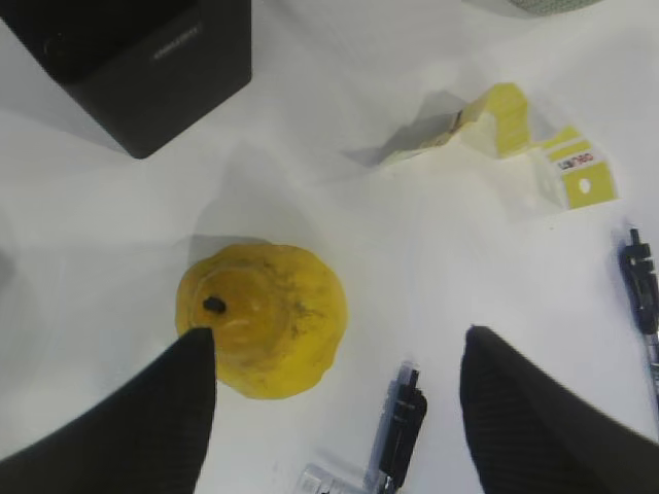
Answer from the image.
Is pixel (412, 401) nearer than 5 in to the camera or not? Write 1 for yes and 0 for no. 0
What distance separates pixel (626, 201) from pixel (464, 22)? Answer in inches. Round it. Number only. 5
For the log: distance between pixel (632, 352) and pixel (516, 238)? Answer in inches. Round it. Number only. 4
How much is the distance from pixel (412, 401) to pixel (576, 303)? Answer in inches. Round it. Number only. 4
